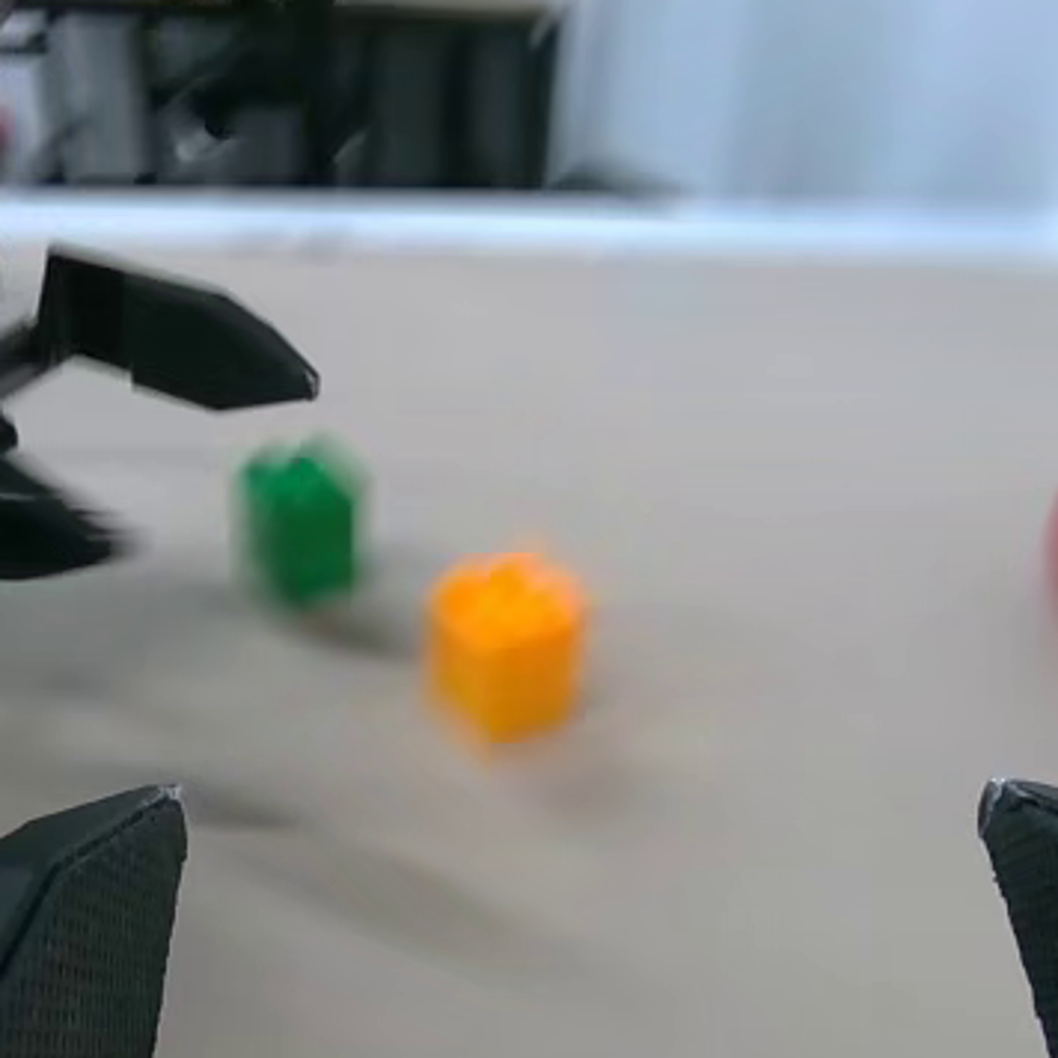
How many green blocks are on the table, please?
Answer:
One green block.
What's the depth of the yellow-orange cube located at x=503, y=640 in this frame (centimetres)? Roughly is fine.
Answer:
31 centimeters.
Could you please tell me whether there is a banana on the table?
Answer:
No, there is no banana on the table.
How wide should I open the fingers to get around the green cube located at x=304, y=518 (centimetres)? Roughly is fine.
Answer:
4 centimeters.
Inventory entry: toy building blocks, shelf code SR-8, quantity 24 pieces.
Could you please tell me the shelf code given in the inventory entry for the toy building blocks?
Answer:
The shelf code is SR-8.
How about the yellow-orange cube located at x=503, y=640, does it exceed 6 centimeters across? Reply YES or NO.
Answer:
NO.
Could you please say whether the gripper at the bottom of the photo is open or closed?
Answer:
The gripper is open, with its two fingers apart.
